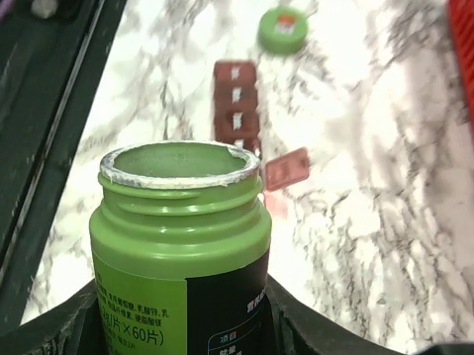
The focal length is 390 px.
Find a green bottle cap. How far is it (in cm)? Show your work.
Location: (282, 32)
Opposite edges: (258, 30), (307, 30)
Size in the image = 307 - 258 = 49 px
Real size ≈ 4.8 cm
Depth = focal length × real size / size in the image = 390 × 4.8 / 49 = 38.2 cm
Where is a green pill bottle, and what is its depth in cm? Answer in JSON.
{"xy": [181, 221], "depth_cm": 8.4}
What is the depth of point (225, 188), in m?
0.08
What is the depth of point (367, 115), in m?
0.37
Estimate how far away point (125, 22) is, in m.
0.42
